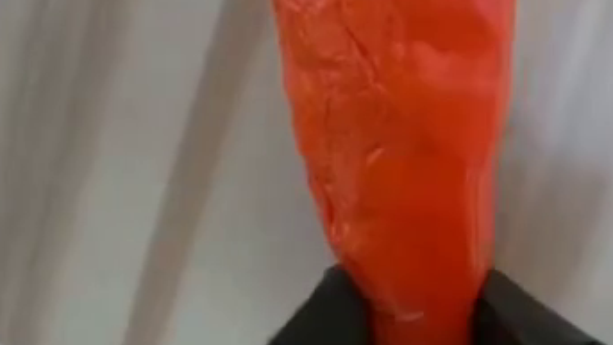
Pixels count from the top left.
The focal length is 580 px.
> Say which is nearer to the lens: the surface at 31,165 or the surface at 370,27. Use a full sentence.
Between the surface at 31,165 and the surface at 370,27, the one that comes first in depth is the surface at 370,27.
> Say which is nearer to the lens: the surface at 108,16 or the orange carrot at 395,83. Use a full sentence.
Between the surface at 108,16 and the orange carrot at 395,83, the one that comes first in depth is the orange carrot at 395,83.
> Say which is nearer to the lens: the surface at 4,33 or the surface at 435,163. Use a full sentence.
Between the surface at 4,33 and the surface at 435,163, the one that comes first in depth is the surface at 435,163.
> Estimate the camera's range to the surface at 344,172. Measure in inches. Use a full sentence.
Measured from the camera, the surface at 344,172 is 3.5 inches away.
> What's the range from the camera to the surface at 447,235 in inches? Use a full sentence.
The photo places the surface at 447,235 at a depth of 3.5 inches.
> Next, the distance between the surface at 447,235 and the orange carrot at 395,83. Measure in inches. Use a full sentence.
Measured in 3D, the distance from the surface at 447,235 to the orange carrot at 395,83 is 1.0 inches.
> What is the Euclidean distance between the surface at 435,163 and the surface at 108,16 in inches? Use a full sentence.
From the surface at 435,163 to the surface at 108,16 it is 2.8 inches.
